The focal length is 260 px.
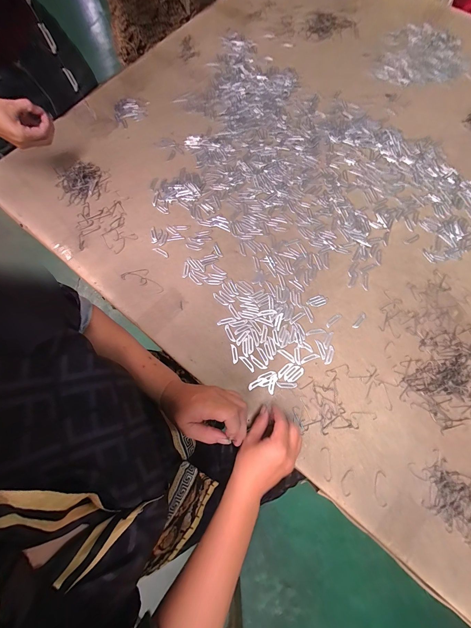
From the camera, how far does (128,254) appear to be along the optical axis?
20.23 inches

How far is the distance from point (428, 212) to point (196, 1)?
1007 millimetres

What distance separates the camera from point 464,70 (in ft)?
2.328

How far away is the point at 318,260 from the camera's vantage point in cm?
51.6

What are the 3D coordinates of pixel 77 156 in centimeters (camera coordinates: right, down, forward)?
(-36.8, -36.3, 59.1)

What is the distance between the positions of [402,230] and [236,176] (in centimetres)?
36.7

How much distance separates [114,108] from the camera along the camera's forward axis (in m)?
0.638

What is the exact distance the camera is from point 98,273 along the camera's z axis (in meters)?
0.495

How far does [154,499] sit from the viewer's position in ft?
0.796

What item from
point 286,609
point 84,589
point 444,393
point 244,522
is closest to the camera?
point 84,589

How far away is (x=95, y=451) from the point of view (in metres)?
0.231

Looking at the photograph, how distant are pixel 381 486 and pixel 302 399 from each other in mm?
170

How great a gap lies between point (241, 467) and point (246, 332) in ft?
0.701

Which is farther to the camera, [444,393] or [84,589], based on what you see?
[444,393]

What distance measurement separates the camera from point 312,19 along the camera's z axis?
2.559 feet

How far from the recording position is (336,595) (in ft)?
3.197

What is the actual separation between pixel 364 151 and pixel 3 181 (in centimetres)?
82.1

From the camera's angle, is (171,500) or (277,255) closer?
(171,500)

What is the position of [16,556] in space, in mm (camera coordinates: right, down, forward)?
(-143, 159, 157)

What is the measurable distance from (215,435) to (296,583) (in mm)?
1201

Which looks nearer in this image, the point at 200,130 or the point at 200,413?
the point at 200,413

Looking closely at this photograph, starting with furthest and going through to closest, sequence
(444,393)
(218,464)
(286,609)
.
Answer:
(286,609) → (218,464) → (444,393)

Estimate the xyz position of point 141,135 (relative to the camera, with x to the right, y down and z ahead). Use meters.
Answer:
(-0.227, -0.426, 0.616)
